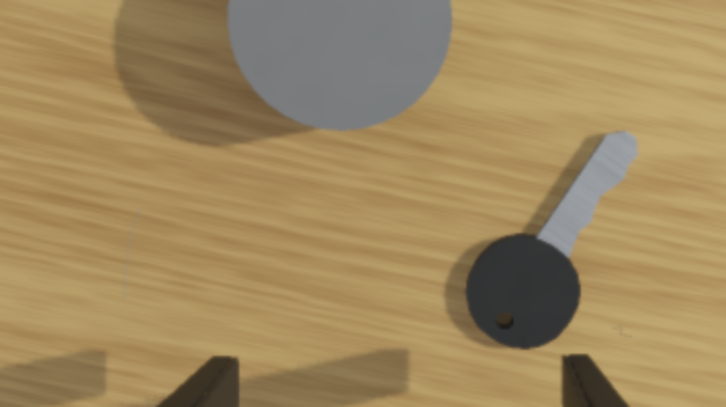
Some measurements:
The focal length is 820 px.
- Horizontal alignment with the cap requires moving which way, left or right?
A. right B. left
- B. left
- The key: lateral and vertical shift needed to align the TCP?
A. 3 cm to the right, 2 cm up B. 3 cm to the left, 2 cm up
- A. 3 cm to the right, 2 cm up
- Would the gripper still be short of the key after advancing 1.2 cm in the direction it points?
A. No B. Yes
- B. Yes
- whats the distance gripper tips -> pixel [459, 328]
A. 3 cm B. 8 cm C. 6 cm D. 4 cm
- A. 3 cm
